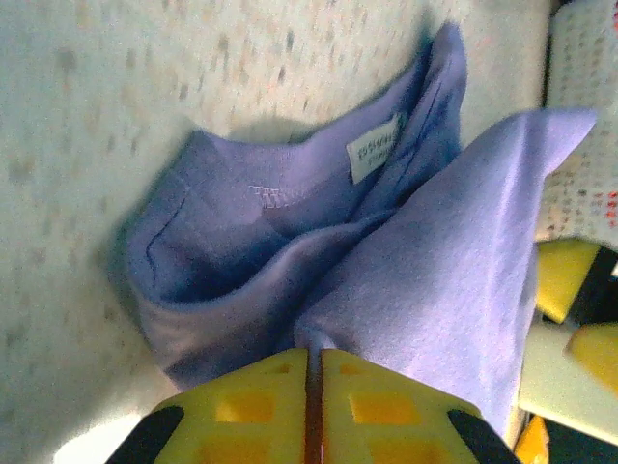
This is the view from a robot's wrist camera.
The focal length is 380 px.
TCP correction for the cloth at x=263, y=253: left 15 millimetres, up 18 millimetres
the cloth distance along gripper axis: 26 millimetres
